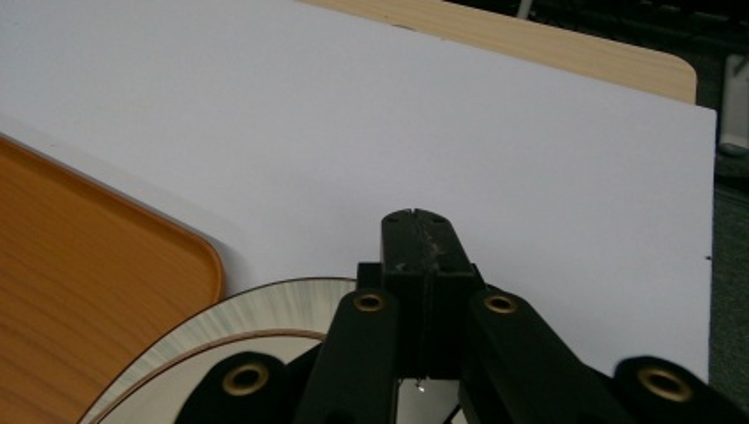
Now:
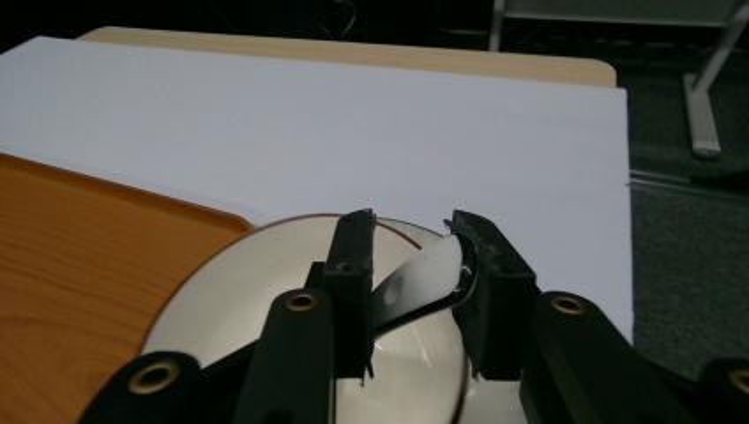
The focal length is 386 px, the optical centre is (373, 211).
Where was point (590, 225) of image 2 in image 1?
[655, 313]
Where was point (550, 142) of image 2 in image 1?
[612, 176]
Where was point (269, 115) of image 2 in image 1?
[258, 81]
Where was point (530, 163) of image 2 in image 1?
[585, 205]
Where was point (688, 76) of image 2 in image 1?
[732, 58]
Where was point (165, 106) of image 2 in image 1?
[128, 47]
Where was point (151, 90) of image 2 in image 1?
[113, 21]
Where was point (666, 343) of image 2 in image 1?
hidden
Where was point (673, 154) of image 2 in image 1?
hidden
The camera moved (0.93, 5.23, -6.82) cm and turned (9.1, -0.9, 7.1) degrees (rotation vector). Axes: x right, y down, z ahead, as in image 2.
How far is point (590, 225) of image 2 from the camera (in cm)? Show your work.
Same point in image 1: (655, 313)
Lens distortion: small
With the camera's turn undone = (655, 313) rotated by (-9.1, 0.9, -7.1) degrees = (694, 344)
Shift in y = 344 - 225 = 119 px
Pixels from centre = 344 - 211 = 133 px
Depth = (focal length * move down - pixels from centre * move ahead) / shift = (386 * 5.23 - 133 * (-6.82)) / 119 = (2018.78 - (-907.06)) / 119 = 2925.84 / 119 = 24.6 cm
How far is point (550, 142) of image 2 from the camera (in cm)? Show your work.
Same point in image 1: (612, 176)
Lens distortion: small
With the camera's turn undone = (612, 176) rotated by (-9.1, 0.9, -7.1) degrees = (616, 208)
Shift in x = 616 - 550 = 66 px
Pixels from centre = 616 - 373 = 243 px
Depth = (focal length * move right - pixels from centre * move ahead) / shift = (386 * 0.93 - 243 * (-6.82)) / 66 = (358.98 - (-1657.26)) / 66 = 2016.24 / 66 = 30.5 cm
